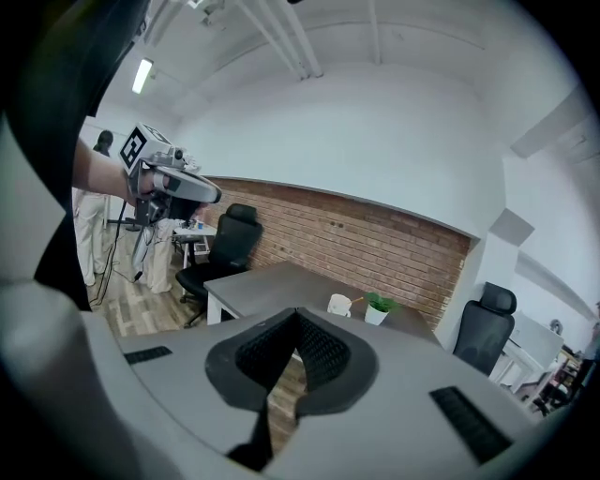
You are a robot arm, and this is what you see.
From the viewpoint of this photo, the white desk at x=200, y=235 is 1294 mm away.
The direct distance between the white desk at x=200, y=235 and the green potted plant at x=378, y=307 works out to 1619 mm.
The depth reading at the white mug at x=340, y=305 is 599 mm.
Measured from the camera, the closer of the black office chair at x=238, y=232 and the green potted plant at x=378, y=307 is the green potted plant.
